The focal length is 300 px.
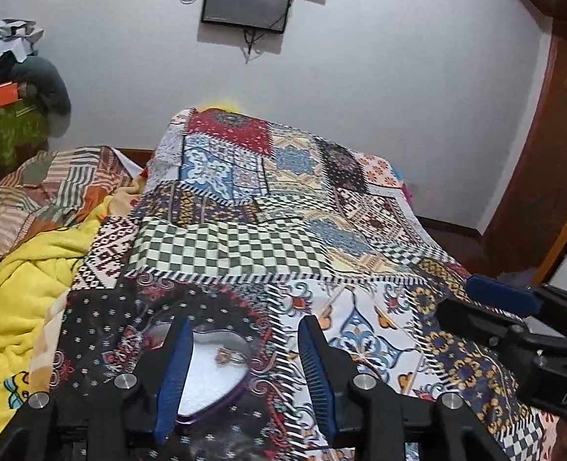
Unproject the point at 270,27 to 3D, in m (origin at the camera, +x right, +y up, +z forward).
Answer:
(-0.031, 0.956, 1.193)

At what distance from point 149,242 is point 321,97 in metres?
1.410

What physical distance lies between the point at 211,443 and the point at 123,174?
0.924m

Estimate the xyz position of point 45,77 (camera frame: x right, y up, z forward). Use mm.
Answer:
(-1113, 777, 985)

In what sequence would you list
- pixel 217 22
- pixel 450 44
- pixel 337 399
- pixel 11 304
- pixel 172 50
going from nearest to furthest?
pixel 337 399 < pixel 11 304 < pixel 217 22 < pixel 172 50 < pixel 450 44

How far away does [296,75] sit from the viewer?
1.413 metres

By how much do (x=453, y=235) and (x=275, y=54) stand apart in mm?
1829

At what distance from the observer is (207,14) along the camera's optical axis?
43.75 inches

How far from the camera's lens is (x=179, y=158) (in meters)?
0.642

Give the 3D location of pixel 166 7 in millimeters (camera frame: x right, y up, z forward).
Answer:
(-524, 1106, 1098)

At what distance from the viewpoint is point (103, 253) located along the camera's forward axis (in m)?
0.351

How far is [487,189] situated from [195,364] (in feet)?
8.138

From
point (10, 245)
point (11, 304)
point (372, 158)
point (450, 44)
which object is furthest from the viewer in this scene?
point (450, 44)

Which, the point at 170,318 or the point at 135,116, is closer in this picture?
the point at 170,318

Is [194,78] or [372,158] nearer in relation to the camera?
[372,158]

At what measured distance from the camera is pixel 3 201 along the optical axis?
1.818 feet

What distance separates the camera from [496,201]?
1948 millimetres

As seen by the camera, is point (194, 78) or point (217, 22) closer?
point (217, 22)

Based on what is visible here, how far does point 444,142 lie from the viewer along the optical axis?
1728 millimetres

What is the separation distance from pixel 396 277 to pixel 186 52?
1.418 metres

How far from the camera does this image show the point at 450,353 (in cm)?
32.3

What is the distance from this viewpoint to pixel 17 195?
594 millimetres

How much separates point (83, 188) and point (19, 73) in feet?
2.747
